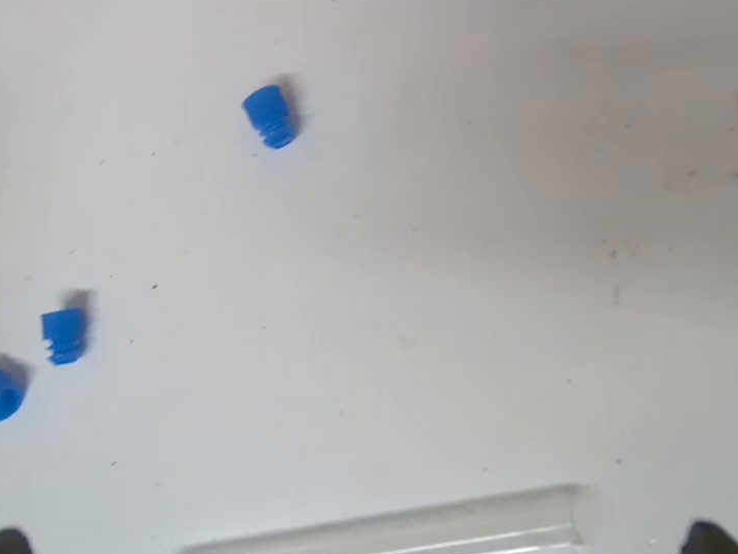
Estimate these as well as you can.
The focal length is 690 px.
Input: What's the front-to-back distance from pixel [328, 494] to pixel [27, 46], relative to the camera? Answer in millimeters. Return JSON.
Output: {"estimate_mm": 67}
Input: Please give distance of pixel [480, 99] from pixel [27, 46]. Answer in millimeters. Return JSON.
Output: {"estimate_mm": 228}
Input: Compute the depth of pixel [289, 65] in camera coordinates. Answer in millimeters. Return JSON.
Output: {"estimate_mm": 279}
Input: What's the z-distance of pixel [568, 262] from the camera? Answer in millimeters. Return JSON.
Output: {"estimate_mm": 240}
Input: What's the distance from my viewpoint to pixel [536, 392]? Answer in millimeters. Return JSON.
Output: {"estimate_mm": 240}
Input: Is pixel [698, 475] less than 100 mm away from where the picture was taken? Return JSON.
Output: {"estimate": false}
